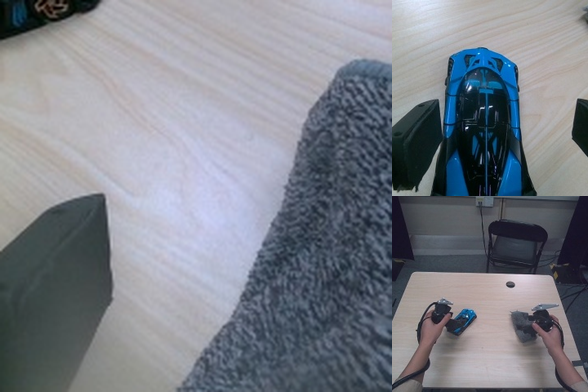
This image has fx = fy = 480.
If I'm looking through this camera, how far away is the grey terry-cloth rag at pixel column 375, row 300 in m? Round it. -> 0.10
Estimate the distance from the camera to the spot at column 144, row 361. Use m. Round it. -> 0.16
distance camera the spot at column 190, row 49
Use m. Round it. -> 0.23
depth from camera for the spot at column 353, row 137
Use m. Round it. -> 0.12
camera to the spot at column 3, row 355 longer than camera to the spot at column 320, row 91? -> No
